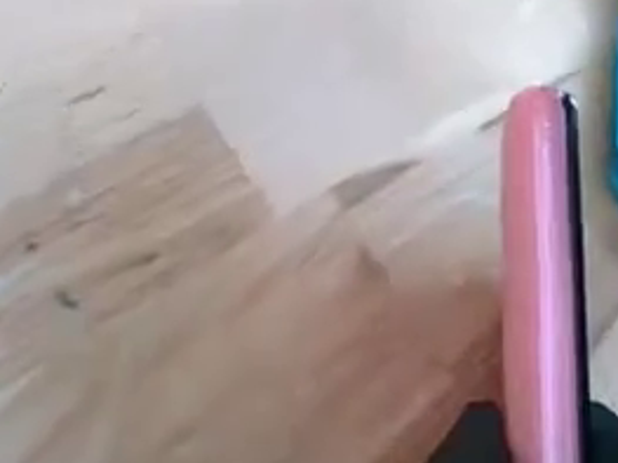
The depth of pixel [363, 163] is 12.9 centimetres.
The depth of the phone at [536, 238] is 8.6 centimetres.
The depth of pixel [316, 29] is 13.4 centimetres.
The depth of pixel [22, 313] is 9.7 centimetres.
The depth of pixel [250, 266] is 11.3 centimetres.
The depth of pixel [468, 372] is 12.4 centimetres.
